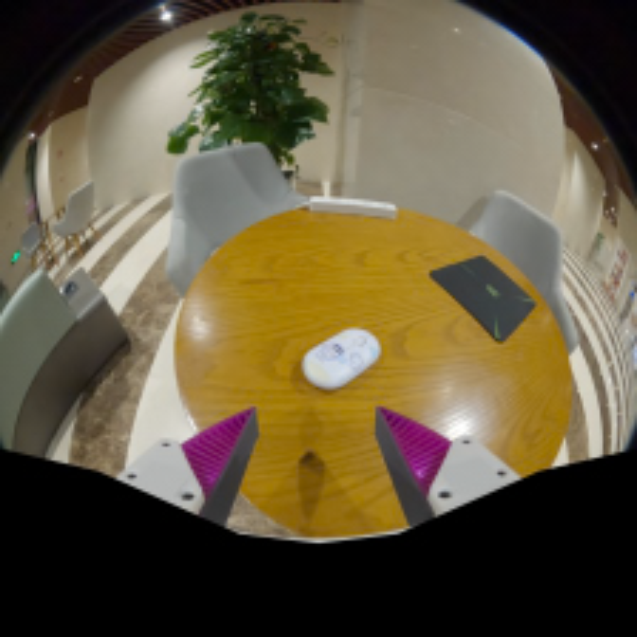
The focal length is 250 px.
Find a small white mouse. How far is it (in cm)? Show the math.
Pixel: (339, 359)
Endpoints: (331, 340), (352, 377)
Size in pixels = sqrt((352 - 331)^2 + (377 - 340)^2) = 43 px
Real size: about 5.1 cm
Depth = focal length * real size / size in pixels = 250 * 5.1 / 43 = 29.7 cm
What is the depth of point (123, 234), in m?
2.17
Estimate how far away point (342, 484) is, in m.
0.20
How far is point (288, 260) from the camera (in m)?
0.46
